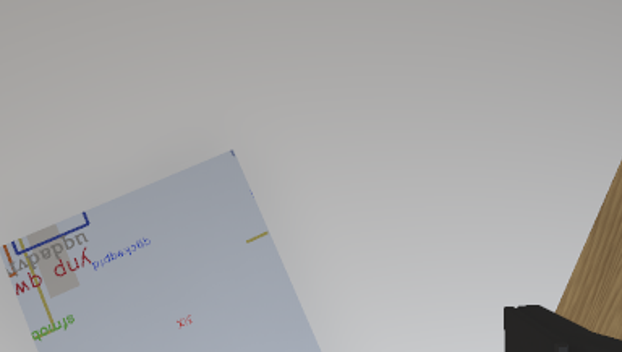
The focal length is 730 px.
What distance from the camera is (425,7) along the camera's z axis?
19.74 inches

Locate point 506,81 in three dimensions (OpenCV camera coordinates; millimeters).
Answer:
(130, -64, 512)

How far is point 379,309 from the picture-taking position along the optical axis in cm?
46.6

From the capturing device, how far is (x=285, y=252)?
453 millimetres

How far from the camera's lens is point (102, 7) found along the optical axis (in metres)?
0.438

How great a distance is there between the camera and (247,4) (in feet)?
1.527

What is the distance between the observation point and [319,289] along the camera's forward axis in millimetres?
457

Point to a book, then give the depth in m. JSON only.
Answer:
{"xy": [167, 296], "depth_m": 0.410}

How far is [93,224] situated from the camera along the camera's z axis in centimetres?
40.2

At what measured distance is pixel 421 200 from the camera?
1.585 feet

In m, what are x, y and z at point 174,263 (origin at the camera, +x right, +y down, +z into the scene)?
(-0.077, 0.049, 0.413)
